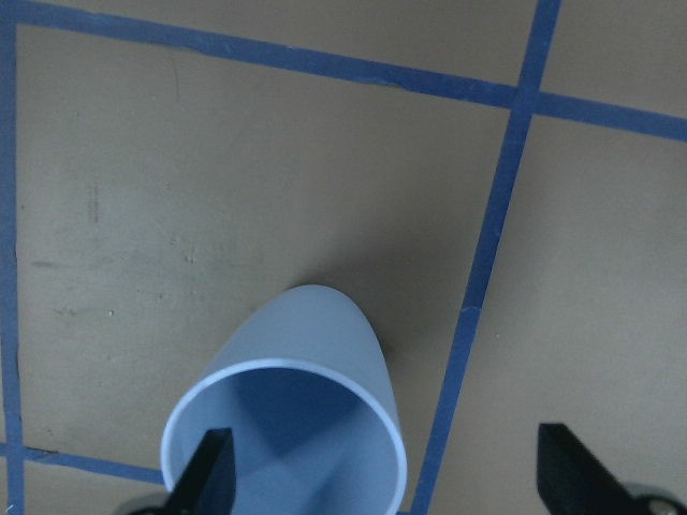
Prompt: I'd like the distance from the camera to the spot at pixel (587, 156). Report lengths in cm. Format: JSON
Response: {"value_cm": 22.7}

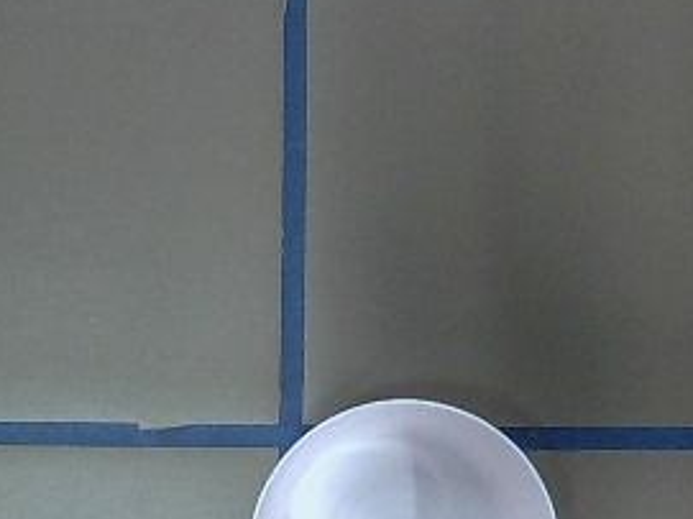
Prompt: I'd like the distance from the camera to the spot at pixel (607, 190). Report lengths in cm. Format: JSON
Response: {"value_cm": 50.2}

